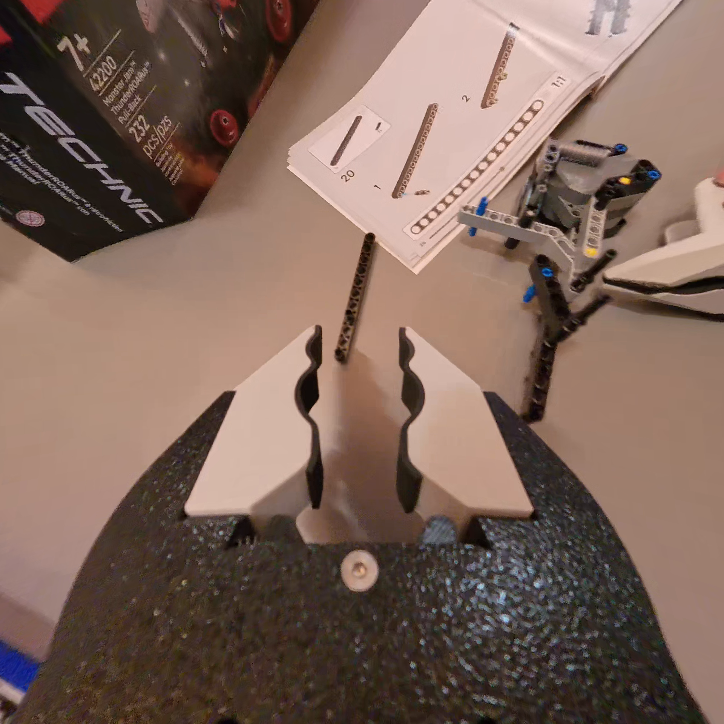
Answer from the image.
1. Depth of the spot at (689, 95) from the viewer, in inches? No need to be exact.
8 in.
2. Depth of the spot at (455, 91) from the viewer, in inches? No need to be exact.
8 in.
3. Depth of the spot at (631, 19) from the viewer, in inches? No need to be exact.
9 in.
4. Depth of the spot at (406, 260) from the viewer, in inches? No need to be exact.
8 in.
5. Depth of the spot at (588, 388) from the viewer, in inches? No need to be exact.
7 in.
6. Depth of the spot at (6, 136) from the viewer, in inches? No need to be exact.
6 in.
